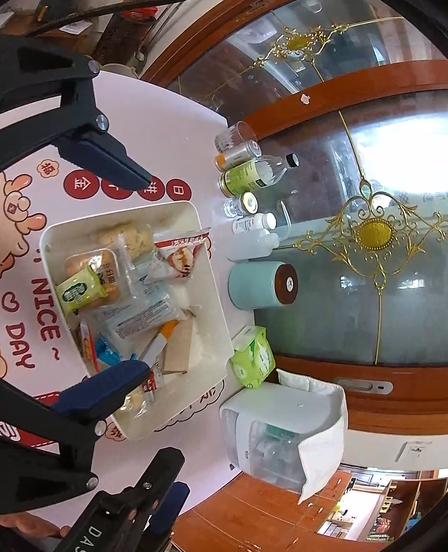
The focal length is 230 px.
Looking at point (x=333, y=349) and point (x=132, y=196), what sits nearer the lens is point (x=132, y=196).
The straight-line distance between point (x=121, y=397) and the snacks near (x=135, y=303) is ten inches.
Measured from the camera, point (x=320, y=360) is twenty inches away.
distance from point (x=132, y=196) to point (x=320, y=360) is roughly twenty-two inches
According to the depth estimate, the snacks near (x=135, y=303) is twelve inches from the camera.
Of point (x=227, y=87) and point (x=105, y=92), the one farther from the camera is point (x=227, y=87).
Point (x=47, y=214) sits ten inches from the camera.
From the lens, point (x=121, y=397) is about three inches away.
